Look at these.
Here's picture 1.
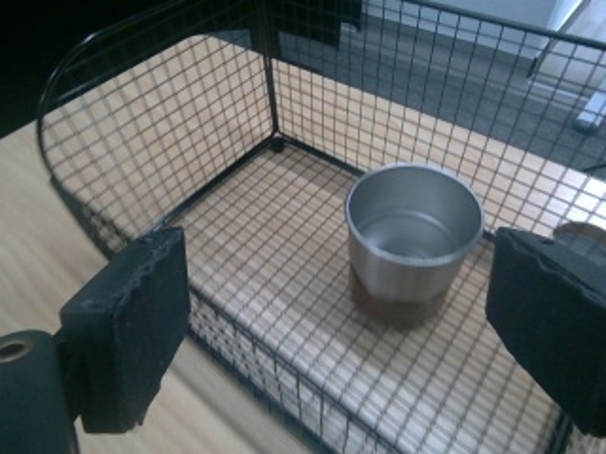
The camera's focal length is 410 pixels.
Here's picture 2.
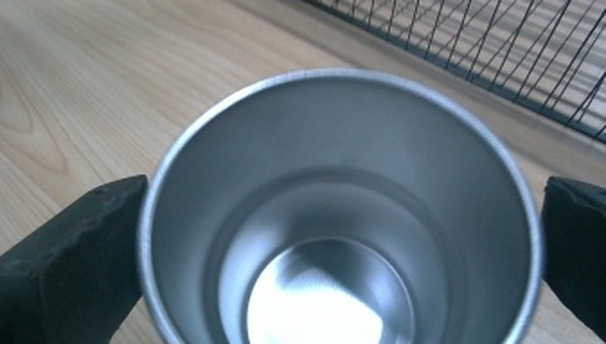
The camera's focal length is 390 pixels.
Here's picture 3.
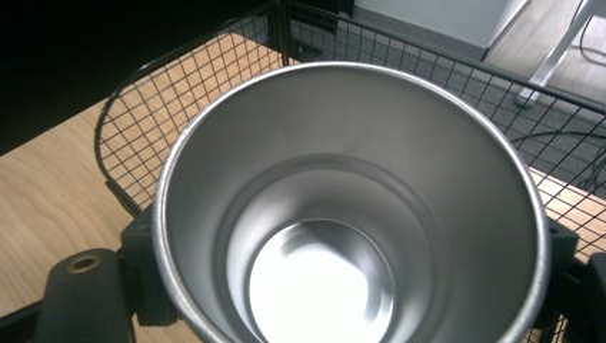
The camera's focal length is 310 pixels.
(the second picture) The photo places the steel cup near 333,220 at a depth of 112 mm.
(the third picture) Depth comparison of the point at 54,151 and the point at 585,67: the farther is the point at 585,67.
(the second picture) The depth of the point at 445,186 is 92 mm.
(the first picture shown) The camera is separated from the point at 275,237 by 342 mm.
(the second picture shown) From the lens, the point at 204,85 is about 223 mm away.
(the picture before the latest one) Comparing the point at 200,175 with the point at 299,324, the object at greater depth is the point at 299,324.
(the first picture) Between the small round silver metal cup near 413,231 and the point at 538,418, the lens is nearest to the point at 538,418.
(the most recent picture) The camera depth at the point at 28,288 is 286 mm.
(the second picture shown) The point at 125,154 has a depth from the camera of 197 mm.
